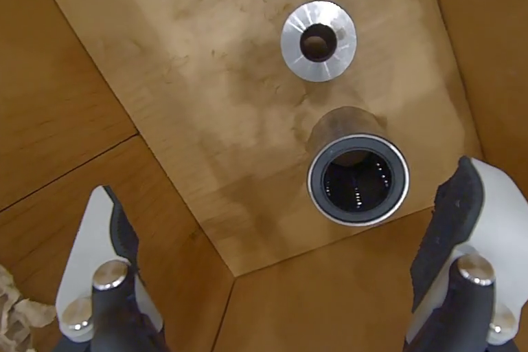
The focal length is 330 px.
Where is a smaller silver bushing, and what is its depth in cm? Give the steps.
Location: (319, 40)
Opposite edges: (318, 1), (318, 82)
Apparent size = 82 − 1 = 81 px
True size ≈ 3.8 cm
Depth = focal length × true size ÷ apparent size = 330 × 3.8 ÷ 81 = 15.5 cm
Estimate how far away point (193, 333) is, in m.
0.209
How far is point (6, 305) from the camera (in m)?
0.118
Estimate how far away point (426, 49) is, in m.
0.203
